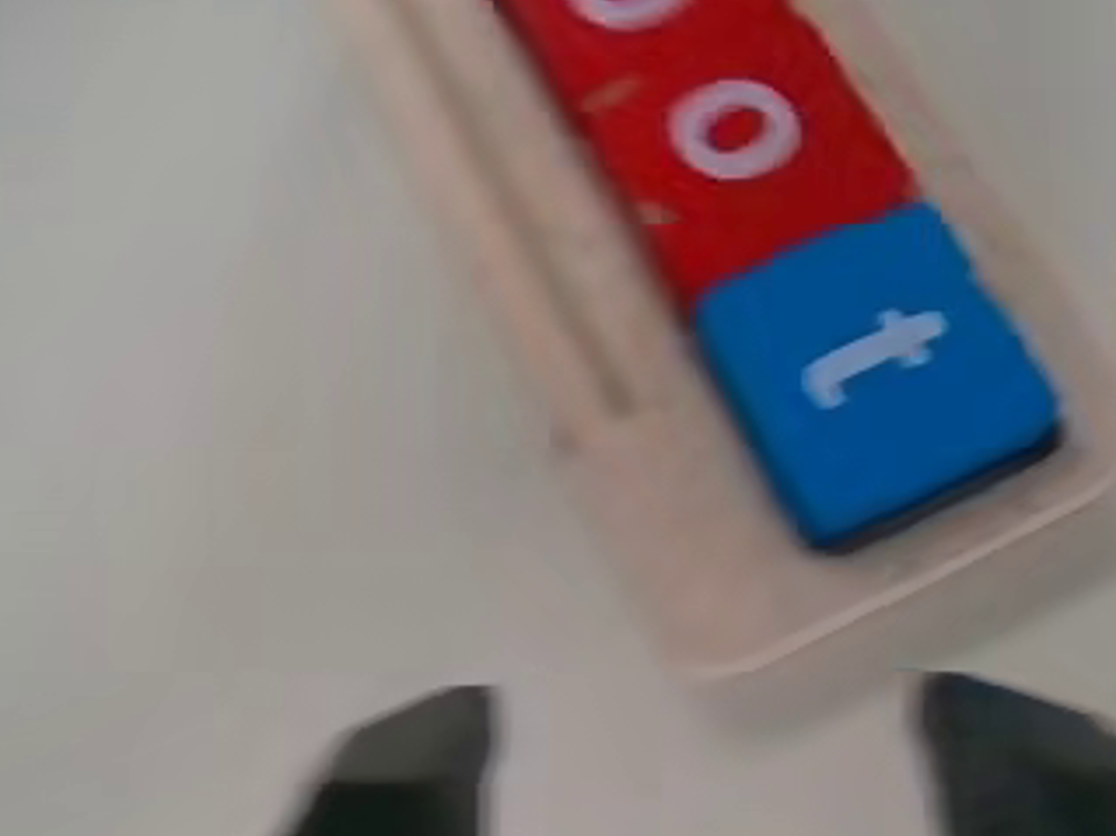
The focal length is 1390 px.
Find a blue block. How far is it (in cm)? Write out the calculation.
Position in the image: (883, 386)
Edges: (749, 436), (1000, 311)
Apparent span = √((1000 − 749)² + (436 − 311)²) = 280 px
Physical span ≈ 3.2 cm
Distance = focal length × physical span ÷ apparent span = 1390 × 3.2 ÷ 280 = 15.9 cm
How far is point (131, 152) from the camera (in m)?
0.193
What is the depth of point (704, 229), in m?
0.159
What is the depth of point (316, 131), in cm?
18.6
